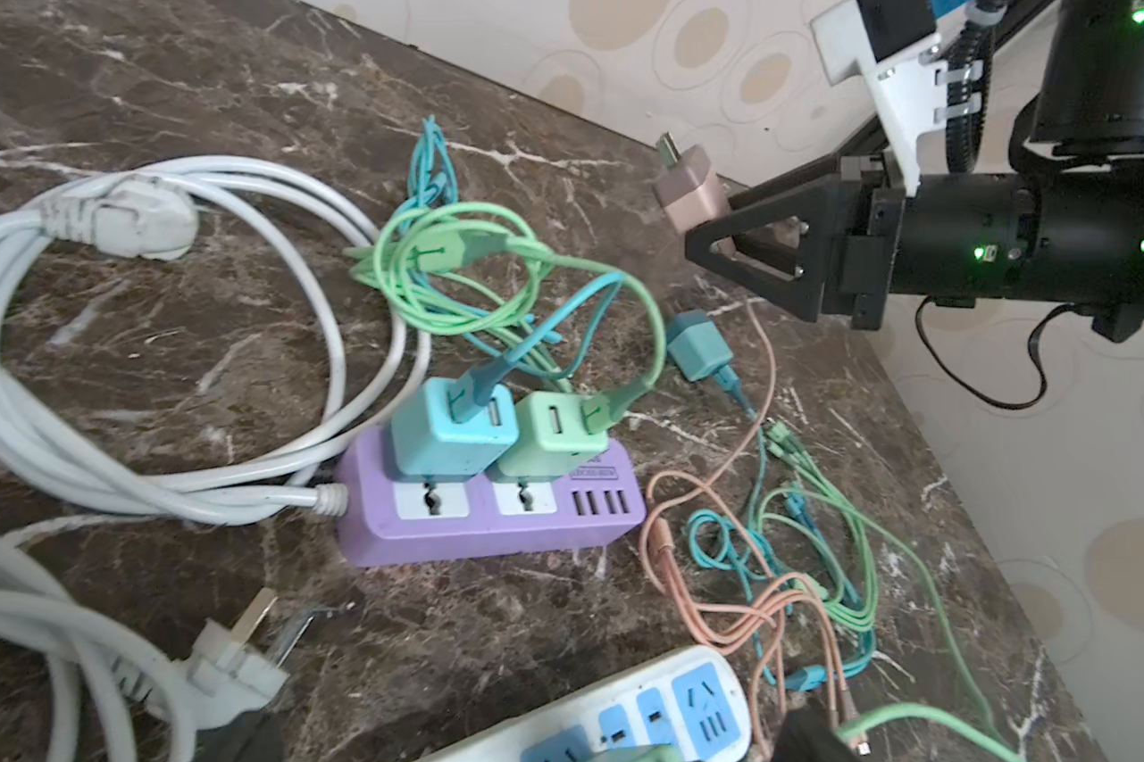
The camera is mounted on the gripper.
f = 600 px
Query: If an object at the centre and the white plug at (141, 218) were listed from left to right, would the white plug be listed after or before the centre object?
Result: before
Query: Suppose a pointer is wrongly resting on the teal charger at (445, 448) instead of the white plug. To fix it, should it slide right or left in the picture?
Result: left
